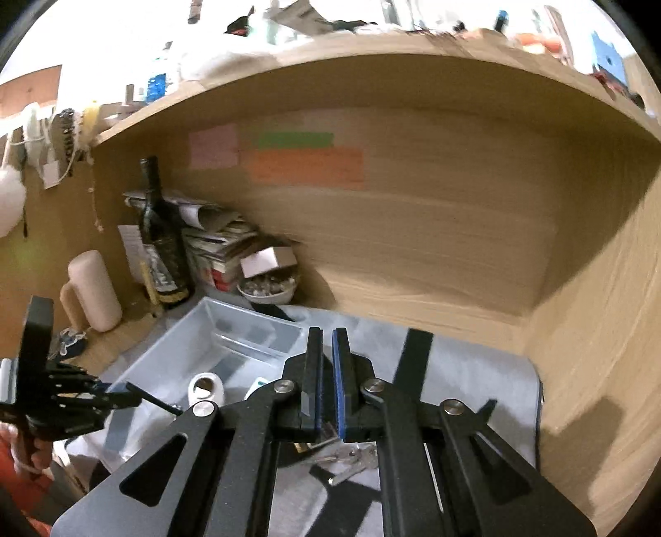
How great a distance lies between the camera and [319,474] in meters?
0.197

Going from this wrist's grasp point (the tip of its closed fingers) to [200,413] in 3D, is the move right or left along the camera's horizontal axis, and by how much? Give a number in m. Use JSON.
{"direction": "left", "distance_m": 0.037}

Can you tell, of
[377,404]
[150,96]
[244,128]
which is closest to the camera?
[377,404]

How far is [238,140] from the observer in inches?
16.18

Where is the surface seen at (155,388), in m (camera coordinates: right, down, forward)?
(-0.213, 0.145, 0.246)

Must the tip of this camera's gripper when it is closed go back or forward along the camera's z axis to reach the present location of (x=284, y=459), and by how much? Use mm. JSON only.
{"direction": "forward", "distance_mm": 83}

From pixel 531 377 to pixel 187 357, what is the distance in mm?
476

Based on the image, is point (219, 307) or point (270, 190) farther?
point (270, 190)

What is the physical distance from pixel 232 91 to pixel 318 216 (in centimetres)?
26.2

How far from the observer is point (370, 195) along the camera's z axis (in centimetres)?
37.1

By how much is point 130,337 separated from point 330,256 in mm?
411

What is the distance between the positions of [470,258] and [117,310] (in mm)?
651

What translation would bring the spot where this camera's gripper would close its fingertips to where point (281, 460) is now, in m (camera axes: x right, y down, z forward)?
(-0.046, 0.157, 0.081)

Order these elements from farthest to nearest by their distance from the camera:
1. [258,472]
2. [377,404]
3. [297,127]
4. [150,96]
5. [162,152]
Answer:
1. [162,152]
2. [297,127]
3. [150,96]
4. [377,404]
5. [258,472]

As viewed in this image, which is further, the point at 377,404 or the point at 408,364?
the point at 408,364

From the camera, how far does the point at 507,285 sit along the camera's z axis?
1.088ft

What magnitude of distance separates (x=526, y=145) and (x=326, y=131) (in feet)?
0.981

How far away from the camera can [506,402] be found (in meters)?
0.236

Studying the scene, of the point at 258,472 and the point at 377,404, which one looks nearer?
the point at 258,472

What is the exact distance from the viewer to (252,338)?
335 millimetres

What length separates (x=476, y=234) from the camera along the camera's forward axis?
1.071 feet

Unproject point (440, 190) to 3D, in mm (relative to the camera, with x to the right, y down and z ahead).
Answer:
(166, -120, 324)

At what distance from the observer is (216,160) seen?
1.474 ft

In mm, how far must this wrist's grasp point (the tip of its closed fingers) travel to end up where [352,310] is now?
350

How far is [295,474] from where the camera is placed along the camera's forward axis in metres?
0.197

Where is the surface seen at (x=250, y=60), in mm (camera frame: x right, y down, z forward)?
(-55, -159, 135)
